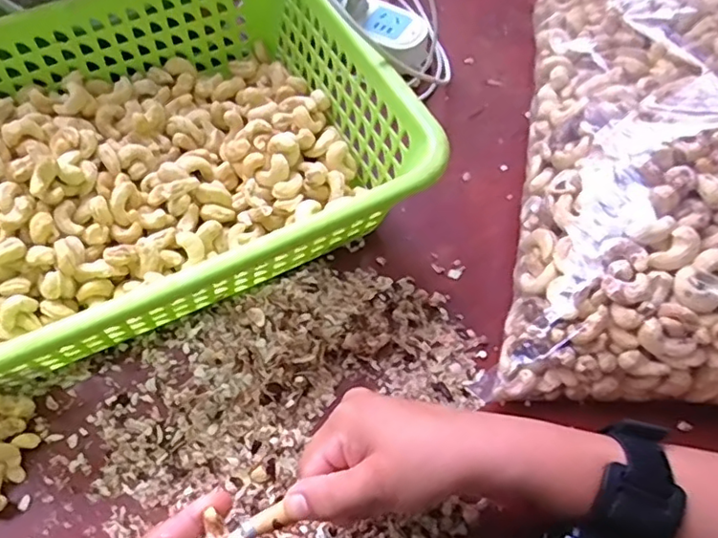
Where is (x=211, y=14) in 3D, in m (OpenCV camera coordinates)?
(-0.122, -0.208, 0.463)

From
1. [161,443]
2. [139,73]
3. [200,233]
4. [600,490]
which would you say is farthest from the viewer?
[139,73]

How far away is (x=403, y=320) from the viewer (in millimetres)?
389

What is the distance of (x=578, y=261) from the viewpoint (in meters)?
0.36

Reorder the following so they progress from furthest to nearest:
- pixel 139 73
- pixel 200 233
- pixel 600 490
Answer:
pixel 139 73, pixel 200 233, pixel 600 490

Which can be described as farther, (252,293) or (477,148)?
(477,148)

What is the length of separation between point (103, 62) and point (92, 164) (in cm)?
10.8

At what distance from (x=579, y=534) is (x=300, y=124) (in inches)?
12.40

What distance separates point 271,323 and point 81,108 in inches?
8.78

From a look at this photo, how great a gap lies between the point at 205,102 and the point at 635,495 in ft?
1.31

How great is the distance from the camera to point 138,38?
44.4 centimetres

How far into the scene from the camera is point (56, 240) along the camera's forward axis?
36.3cm

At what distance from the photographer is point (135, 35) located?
44.1 centimetres

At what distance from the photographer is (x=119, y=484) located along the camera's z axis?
32.3 centimetres

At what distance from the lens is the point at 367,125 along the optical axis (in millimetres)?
419

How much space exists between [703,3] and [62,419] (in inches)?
20.73

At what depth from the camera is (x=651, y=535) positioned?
28.2 cm

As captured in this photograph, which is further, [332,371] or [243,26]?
[243,26]

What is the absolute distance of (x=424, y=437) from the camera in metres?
0.28

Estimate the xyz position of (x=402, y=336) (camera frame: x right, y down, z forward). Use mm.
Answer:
(27, 45, 385)

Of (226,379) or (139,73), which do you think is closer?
(226,379)

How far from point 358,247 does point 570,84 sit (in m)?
0.19

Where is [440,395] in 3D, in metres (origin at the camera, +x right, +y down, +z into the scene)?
(0.050, 0.080, 0.371)
